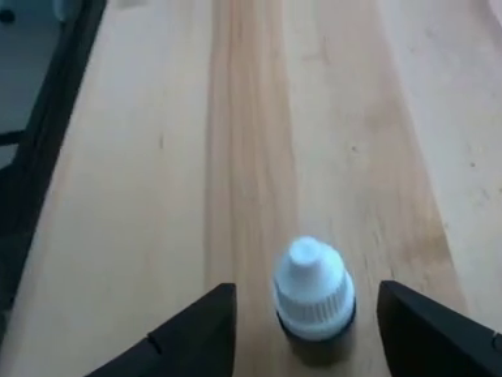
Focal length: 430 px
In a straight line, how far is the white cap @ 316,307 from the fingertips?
28 millimetres

